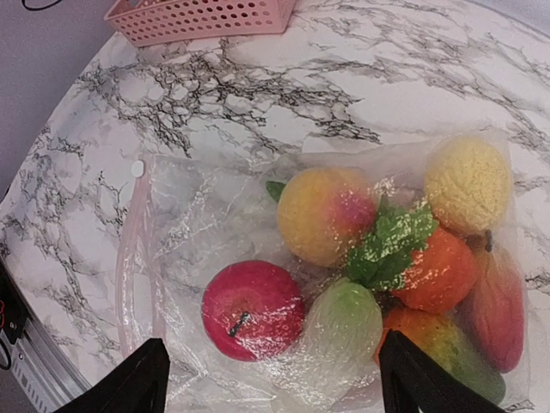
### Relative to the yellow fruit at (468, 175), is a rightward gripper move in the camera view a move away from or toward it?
toward

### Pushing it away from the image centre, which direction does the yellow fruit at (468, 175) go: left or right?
right

